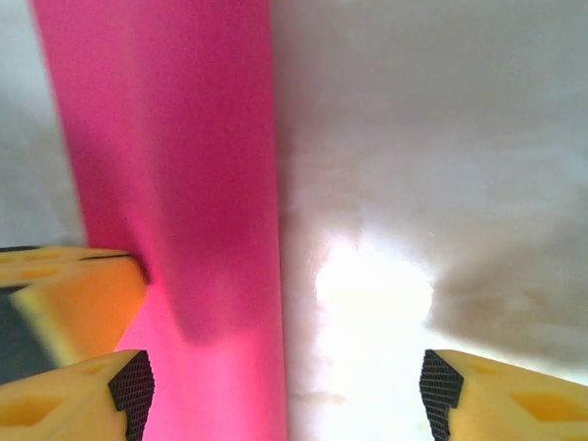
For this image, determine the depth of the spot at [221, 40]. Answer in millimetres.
I'd estimate 90mm.
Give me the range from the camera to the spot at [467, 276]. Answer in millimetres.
I'd estimate 95mm.
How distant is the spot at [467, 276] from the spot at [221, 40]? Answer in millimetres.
Straight line: 81mm.
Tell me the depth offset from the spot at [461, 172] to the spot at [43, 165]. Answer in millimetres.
Just about 47mm.
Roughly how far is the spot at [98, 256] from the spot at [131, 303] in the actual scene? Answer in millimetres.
I'd say 19mm.
